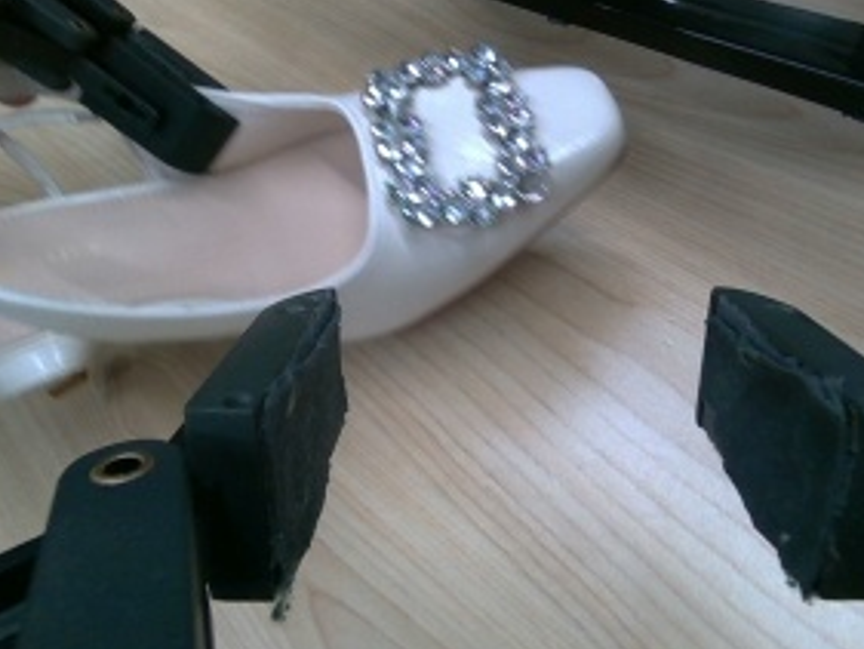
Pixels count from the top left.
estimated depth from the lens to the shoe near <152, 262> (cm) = 18.9
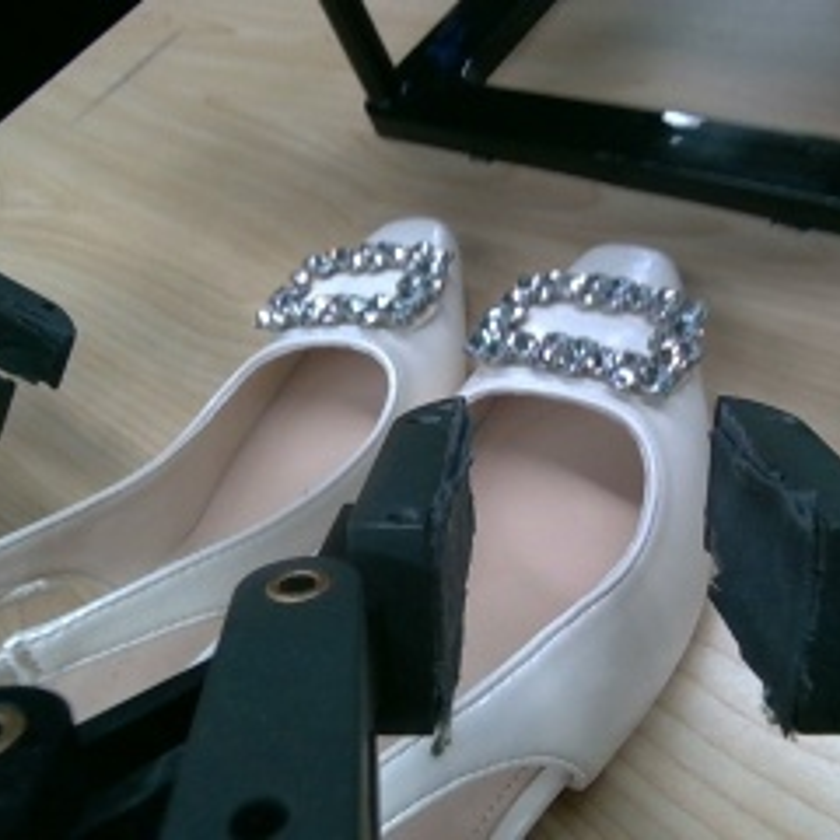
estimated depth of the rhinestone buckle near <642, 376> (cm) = 17.6
